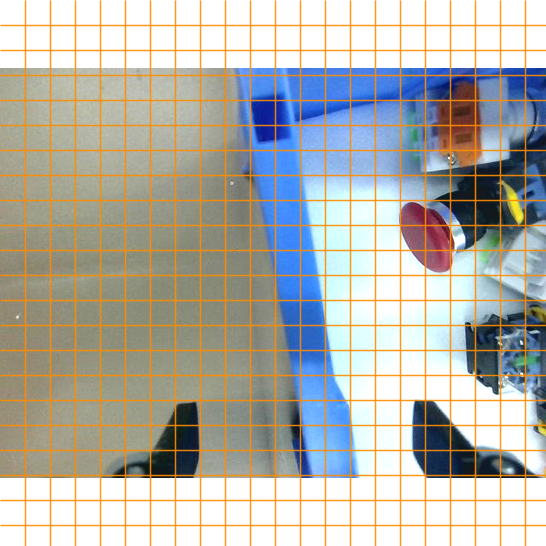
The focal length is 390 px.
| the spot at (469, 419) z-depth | 0.280 m |
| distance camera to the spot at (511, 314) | 0.268 m |
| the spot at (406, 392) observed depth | 0.274 m |
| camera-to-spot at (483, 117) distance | 0.219 m |
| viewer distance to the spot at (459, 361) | 0.274 m |
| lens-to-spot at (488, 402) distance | 0.281 m |
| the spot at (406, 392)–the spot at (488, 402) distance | 0.062 m |
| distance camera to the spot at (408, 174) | 0.248 m |
